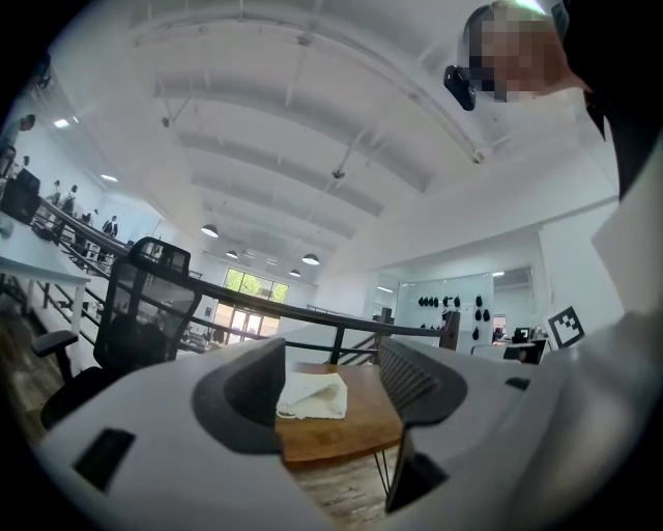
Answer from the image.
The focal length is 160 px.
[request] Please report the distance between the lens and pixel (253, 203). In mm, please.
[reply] It's about 4147 mm away.
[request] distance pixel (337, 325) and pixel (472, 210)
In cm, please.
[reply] Roughly 238.1 cm in a straight line.
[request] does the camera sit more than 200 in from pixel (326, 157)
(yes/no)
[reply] No
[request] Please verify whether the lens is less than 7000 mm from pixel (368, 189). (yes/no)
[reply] Yes
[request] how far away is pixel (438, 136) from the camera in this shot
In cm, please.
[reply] Maybe 165.7 cm.
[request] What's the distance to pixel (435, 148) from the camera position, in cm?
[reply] Roughly 188.6 cm.
